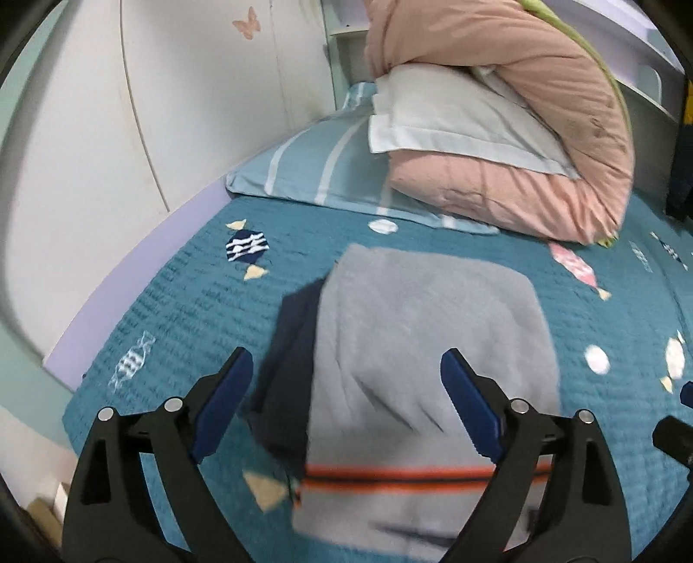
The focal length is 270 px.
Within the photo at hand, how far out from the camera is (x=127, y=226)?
28.8cm

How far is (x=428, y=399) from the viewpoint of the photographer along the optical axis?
6.64 inches

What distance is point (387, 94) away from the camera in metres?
0.351

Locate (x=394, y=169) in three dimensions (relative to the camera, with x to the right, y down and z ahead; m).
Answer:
(0.069, -0.160, 0.361)

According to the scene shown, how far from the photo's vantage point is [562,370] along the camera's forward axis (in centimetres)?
20.2

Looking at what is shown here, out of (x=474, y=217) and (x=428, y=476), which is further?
(x=474, y=217)

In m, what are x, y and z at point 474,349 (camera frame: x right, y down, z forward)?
(0.102, 0.057, 0.192)

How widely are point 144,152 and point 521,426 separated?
0.486 meters

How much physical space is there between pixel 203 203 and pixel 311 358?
36.5 centimetres

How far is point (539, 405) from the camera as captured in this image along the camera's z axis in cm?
14.9

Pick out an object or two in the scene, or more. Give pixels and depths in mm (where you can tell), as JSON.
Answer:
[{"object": "teal bedspread", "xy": [182, 312], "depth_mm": 292}, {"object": "striped blue pillow", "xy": [312, 173], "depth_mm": 446}, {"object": "white wall", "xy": [108, 130]}, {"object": "pink duvet", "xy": [581, 115]}, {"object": "folded grey garment", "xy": [429, 347], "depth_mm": 198}, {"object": "pale pillow", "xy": [455, 117], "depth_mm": 307}]

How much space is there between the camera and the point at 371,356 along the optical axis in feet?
0.640

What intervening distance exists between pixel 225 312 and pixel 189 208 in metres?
0.219

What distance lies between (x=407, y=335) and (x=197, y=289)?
0.908 feet

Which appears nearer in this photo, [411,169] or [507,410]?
[507,410]

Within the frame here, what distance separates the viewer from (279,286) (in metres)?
0.322

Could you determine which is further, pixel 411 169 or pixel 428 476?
pixel 411 169

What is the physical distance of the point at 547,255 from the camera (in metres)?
0.327
